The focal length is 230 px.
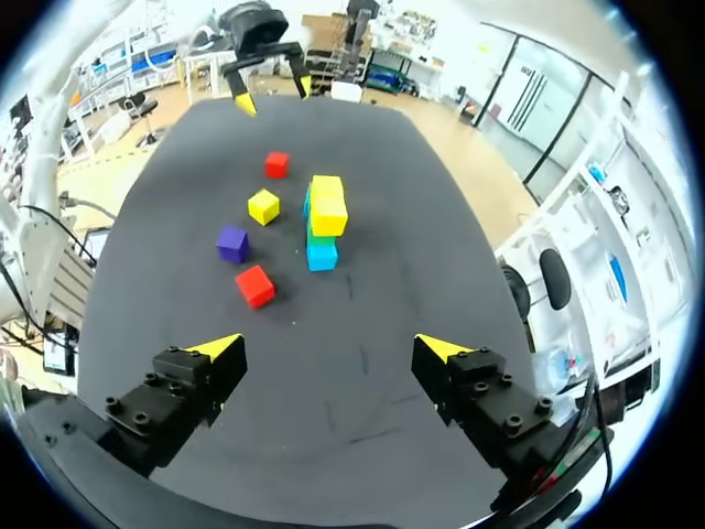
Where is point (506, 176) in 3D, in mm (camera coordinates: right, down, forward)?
(2282, -1088, 2423)

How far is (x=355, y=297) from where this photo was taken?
0.273 meters

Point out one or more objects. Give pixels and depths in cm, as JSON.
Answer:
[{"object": "purple cube", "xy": [232, 244], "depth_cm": 24.4}]

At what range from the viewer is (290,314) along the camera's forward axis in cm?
24.6

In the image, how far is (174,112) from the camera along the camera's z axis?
78.08 inches

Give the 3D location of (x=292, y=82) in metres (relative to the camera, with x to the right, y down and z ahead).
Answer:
(-0.717, -2.750, 2.855)

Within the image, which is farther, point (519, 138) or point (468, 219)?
point (519, 138)

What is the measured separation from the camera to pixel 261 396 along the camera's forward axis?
0.630ft

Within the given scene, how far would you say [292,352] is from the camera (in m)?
0.224

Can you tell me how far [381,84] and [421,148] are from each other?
3.769 meters

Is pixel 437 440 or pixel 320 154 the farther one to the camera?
pixel 320 154

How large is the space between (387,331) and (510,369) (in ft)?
0.714

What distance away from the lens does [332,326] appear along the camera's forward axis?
24.8cm

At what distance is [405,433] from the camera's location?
0.191 meters

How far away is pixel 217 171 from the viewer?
1.139ft

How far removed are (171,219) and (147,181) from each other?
5.62 inches

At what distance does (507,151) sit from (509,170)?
1.952 feet

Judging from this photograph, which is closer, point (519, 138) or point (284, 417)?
point (284, 417)
